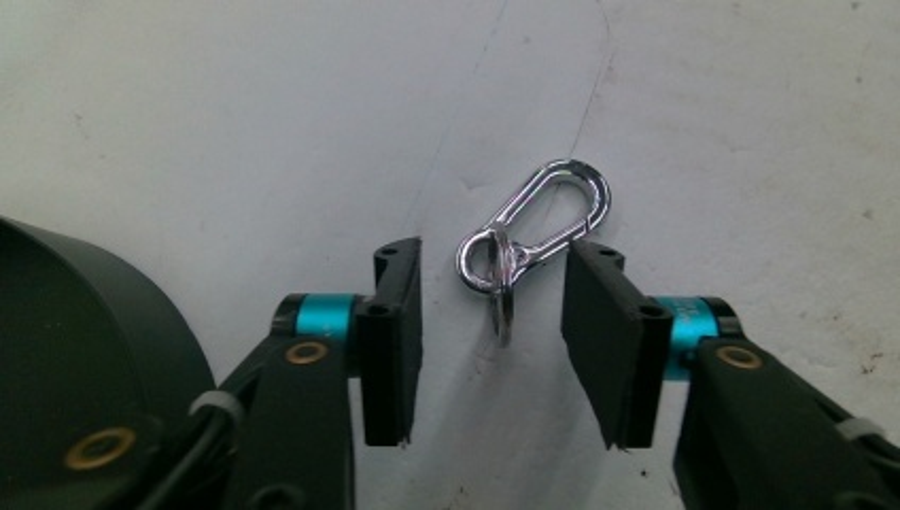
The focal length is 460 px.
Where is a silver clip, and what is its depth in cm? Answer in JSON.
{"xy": [514, 258], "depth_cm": 12.4}
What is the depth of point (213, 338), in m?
0.126
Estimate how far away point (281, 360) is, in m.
0.067
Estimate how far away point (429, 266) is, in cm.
12.8
